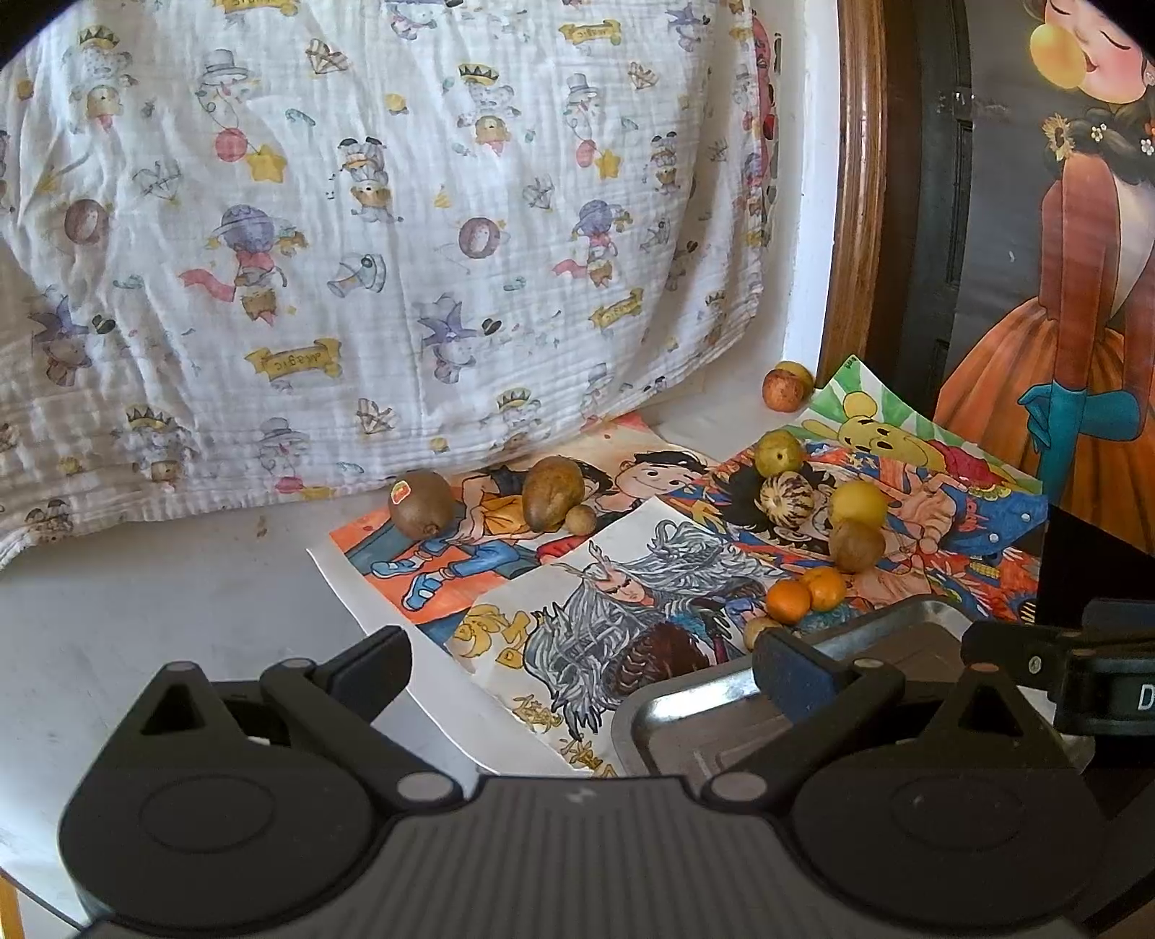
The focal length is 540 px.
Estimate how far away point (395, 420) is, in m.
0.411
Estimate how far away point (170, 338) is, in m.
0.274
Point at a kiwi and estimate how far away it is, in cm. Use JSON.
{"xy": [421, 503], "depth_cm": 41.6}
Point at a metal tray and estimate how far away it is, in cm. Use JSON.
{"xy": [694, 712], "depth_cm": 29.5}
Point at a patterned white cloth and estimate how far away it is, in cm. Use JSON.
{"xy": [376, 239], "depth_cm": 34.0}
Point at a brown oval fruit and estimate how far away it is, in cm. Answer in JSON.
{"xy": [553, 493], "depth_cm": 44.7}
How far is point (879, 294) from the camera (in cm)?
70.8
